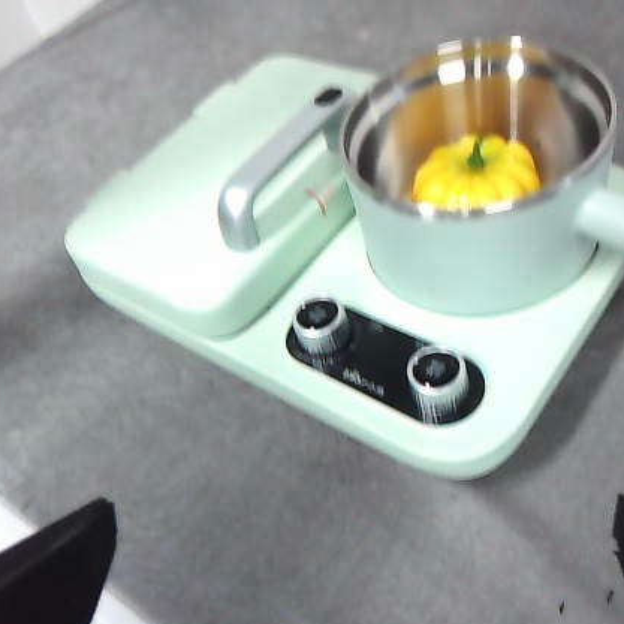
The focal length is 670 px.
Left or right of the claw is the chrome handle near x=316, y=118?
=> left
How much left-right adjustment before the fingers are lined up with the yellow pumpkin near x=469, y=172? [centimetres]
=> 6 to the right
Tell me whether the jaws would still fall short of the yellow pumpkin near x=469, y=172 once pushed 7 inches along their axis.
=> Yes.
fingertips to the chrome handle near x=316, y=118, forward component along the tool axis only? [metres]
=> 0.37
